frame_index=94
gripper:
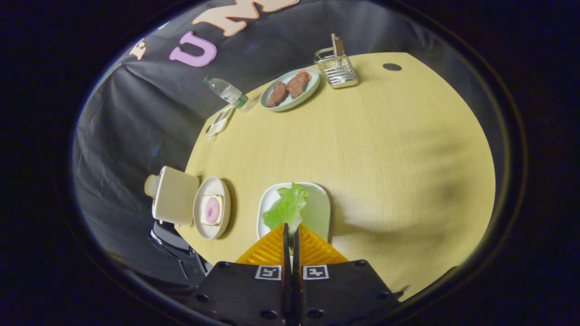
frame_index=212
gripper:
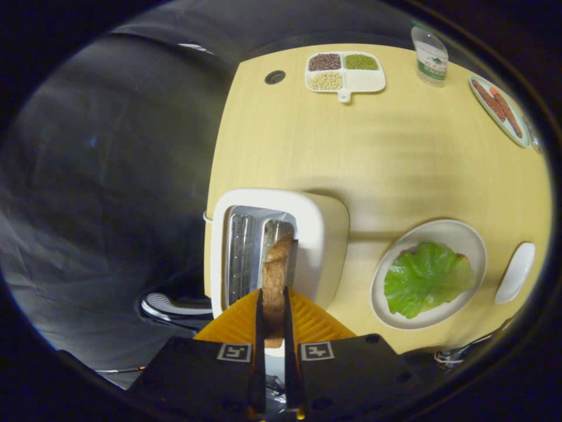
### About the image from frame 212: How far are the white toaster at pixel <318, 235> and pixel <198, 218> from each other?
Close to 63.2 cm.

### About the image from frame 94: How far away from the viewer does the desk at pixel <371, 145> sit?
About 23.1 cm.

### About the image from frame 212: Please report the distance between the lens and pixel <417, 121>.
Maybe 23.1 cm.

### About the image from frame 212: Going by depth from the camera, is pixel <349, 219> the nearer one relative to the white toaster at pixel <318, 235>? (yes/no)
no

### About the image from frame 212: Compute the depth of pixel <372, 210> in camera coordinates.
Around 28.0 cm.

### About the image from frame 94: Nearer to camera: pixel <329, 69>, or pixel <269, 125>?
Pixel <329, 69>.

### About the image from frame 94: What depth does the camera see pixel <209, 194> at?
Close to 40.5 cm.

